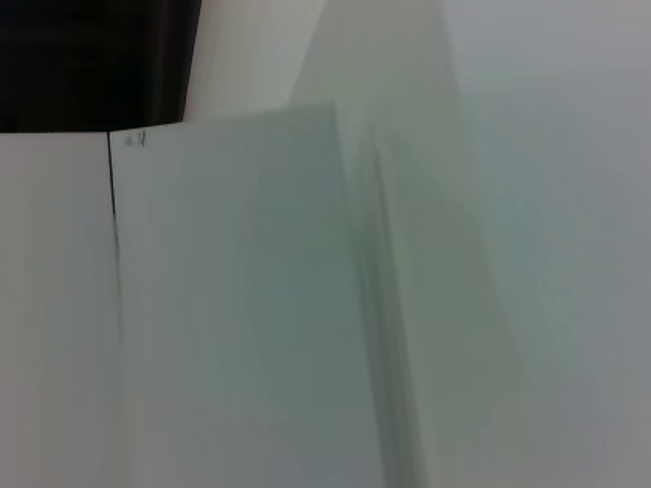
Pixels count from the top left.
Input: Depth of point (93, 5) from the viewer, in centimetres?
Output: Point (93, 5) sits about 415.8 centimetres away.
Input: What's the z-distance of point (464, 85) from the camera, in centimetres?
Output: Maybe 106.0 centimetres.
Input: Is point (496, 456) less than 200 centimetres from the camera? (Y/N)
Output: Y.
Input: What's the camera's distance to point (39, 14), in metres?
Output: Estimated at 4.160 metres.
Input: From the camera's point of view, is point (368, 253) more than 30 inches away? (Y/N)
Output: Y.
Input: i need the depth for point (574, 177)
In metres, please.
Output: Close to 0.816 metres.
